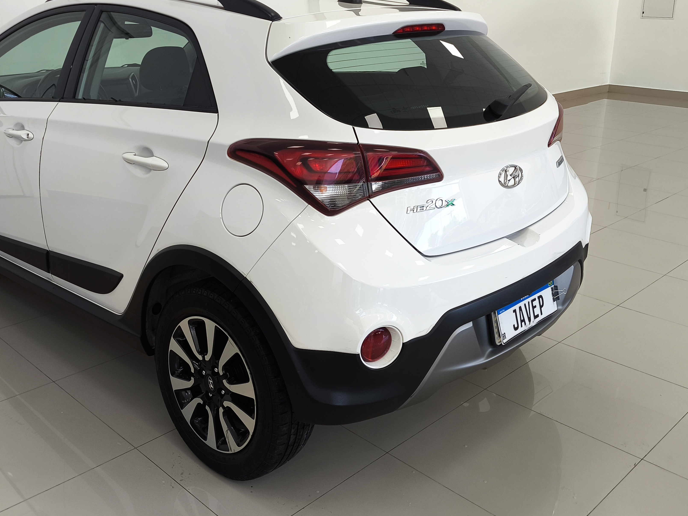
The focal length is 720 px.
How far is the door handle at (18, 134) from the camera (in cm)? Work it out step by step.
Edge pixels: (4, 133), (34, 135)
True size ~ 11.7 cm
Size in the image = sqrt((34 - 4)**2 + (135 - 133)**2) = 30 px
Depth = focal length * true size / size in the image = 720 * 11.7 / 30 = 280.8 cm
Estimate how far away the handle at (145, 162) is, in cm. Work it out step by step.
Edge pixels: (122, 157), (168, 165)
True size ~ 14.8 cm
Size in the image = sqrt((168 - 122)**2 + (165 - 157)**2) = 47 px
Depth = focal length * true size / size in the image = 720 * 14.8 / 47 = 226.7 cm
